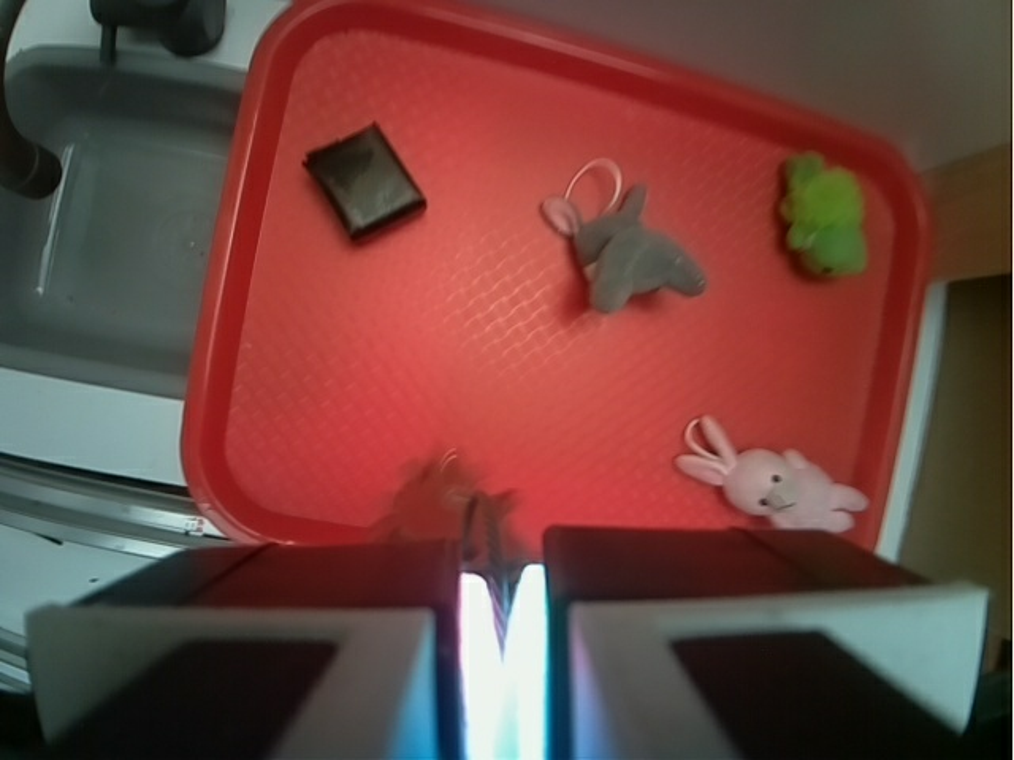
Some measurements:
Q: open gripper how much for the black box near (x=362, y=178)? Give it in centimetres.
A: 4.1 centimetres.
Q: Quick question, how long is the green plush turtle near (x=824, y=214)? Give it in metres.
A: 0.073 metres.
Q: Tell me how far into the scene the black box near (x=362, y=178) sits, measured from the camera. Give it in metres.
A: 0.254 metres.
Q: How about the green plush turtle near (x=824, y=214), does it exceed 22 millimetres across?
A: Yes.
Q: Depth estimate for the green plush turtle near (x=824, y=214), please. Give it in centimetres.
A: 29.2 centimetres.
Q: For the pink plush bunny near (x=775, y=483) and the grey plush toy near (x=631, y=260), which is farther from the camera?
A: The pink plush bunny.
